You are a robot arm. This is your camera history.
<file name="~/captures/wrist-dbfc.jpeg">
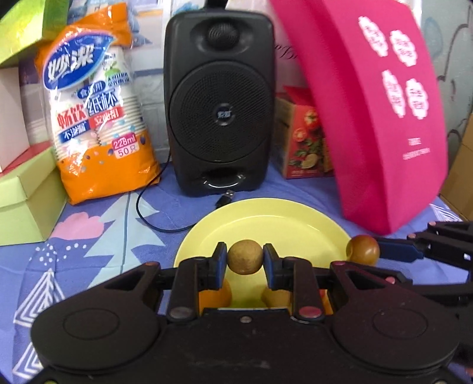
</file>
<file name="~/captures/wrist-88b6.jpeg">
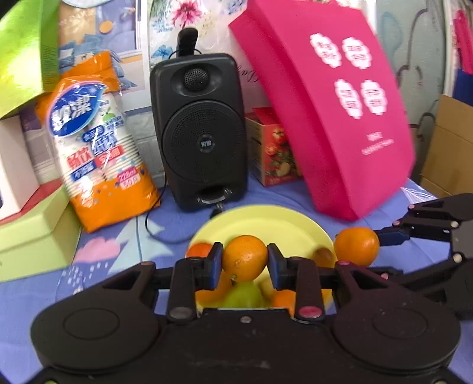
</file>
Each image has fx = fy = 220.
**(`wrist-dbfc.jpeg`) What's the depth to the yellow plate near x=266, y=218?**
roughly 25.4 cm

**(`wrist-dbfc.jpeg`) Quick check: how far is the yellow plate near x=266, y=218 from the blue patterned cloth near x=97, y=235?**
roughly 20.3 cm

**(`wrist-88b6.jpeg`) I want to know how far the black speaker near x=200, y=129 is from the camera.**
roughly 28.0 cm

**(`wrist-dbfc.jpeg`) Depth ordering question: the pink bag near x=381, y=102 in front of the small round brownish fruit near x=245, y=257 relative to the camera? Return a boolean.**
false

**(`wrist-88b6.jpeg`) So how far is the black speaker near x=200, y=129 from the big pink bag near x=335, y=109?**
roughly 19.2 cm

